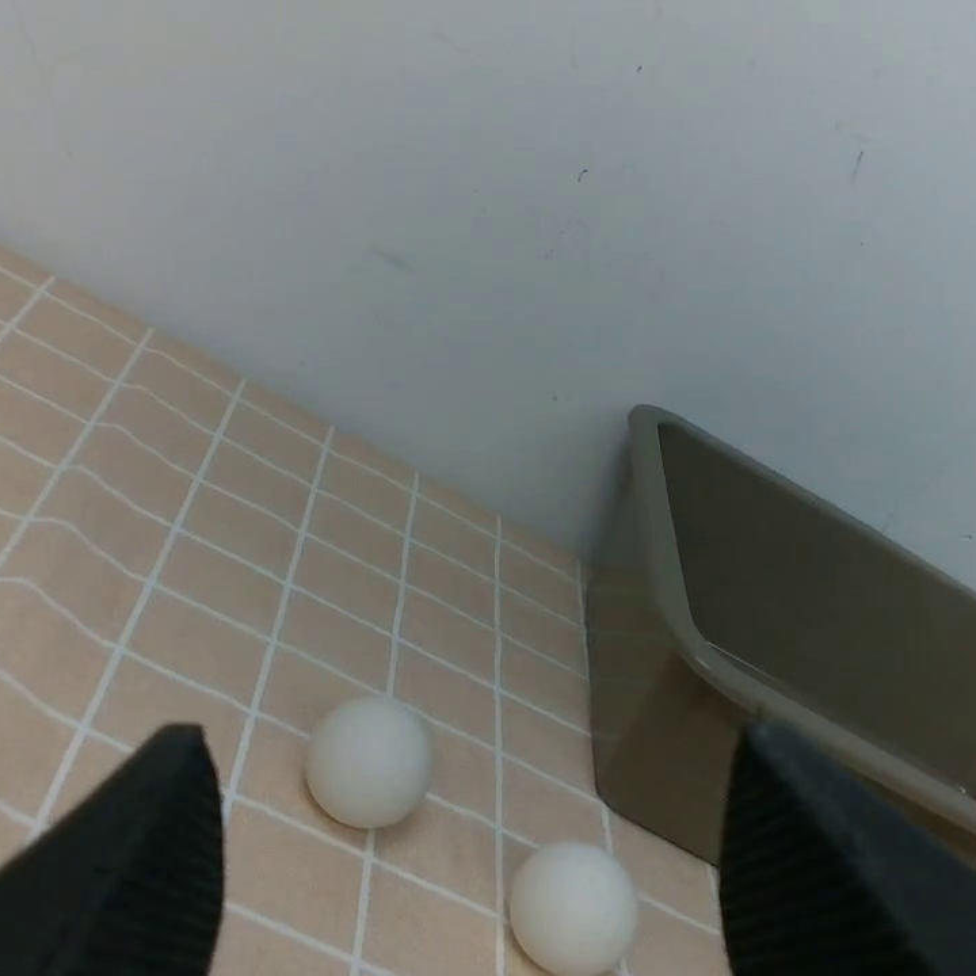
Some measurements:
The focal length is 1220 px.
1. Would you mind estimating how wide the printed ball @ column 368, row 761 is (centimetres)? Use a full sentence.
The span of the printed ball @ column 368, row 761 from edge to edge is 3.9 centimetres.
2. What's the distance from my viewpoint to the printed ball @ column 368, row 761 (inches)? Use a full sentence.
The range from the camera to the printed ball @ column 368, row 761 is 14.4 inches.
